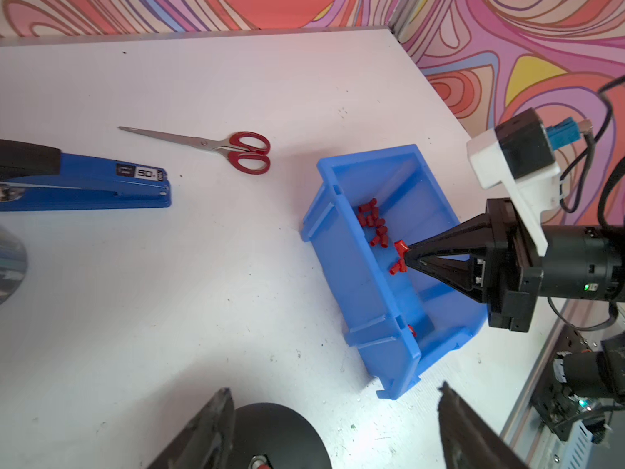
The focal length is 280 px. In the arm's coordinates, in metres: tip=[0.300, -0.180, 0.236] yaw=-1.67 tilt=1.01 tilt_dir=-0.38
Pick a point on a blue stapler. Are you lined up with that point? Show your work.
Blue stapler: at (28, 175)
Spot straight below the gripper: (254, 403)
Offset right in the picture ≈ -0.211 m
Offset up in the picture ≈ 0.164 m
Picture right, in the arm's axes = (cos(yaw), sin(yaw)) = (cos(-1.67), sin(-1.67)) = (-0.099, -0.995)
Picture up, in the arm's axes = (-sin(yaw), cos(yaw)) = (0.995, -0.099)
Move = offset right · picture right + offset up · picture up = -0.211 · (-0.099, -0.995) + 0.164 · (0.995, -0.099) = (0.184, 0.194) m
New position = tip + move = (0.300, -0.180) + (0.184, 0.194) = (0.484, 0.014) m
Distance to move = √(0.184² + 0.194²) = 0.267 m
Lined up (within 0.02 m)? 0.267 ≥ 0.02, so no
